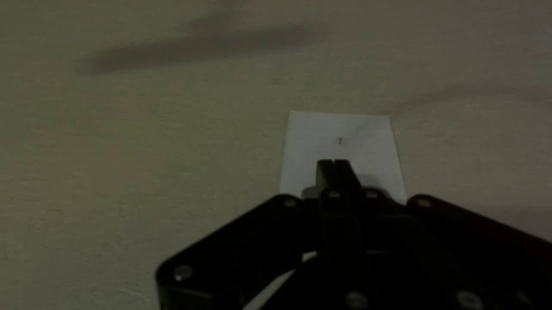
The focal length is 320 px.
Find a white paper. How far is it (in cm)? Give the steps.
Position in the image: (301, 134)
Edges: (283, 152), (399, 159)
Apparent size = sqrt((399 - 283)**2 + (159 - 152)**2) = 116 px
Physical size ~ 8.2 cm
Distance from the camera = focal length * physical size / apparent size = 320 * 8.2 / 116 = 22.6 cm
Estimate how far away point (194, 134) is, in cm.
24.6
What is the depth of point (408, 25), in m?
0.354
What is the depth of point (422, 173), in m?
0.215
